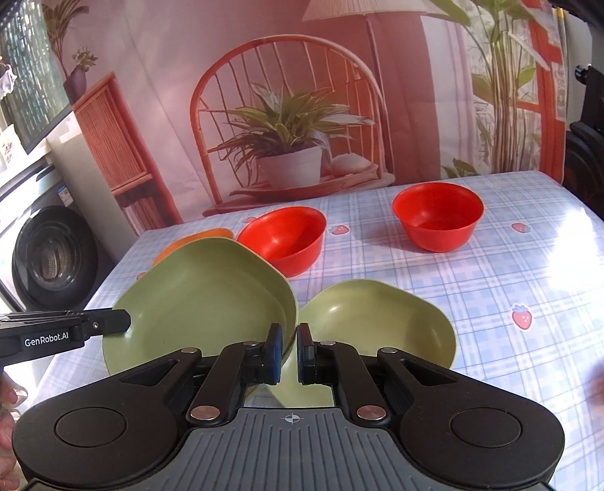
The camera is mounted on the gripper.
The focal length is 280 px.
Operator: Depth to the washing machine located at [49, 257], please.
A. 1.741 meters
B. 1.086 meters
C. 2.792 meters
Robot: B.
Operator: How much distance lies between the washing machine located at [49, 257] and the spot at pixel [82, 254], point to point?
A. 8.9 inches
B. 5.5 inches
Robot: A.
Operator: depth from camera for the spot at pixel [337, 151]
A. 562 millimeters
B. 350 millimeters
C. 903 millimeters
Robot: A.
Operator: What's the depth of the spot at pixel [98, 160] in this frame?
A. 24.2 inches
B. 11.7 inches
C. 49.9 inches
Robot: A.
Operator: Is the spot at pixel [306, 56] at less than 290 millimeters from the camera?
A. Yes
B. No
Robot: B.
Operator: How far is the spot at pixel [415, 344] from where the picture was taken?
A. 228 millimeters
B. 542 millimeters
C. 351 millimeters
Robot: A.
